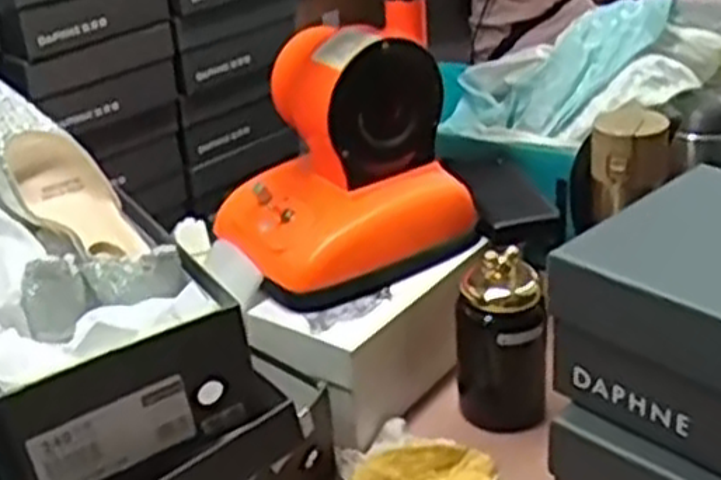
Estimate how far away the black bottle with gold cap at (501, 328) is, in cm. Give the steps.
Endpoints: (506, 246), (506, 432)
True size: about 16.0 cm
Apparent size = 432 - 246 = 186 px
Focal length: about 970 px
Depth = focal length * true size / apparent size = 970 * 16.0 / 186 = 83.4 cm
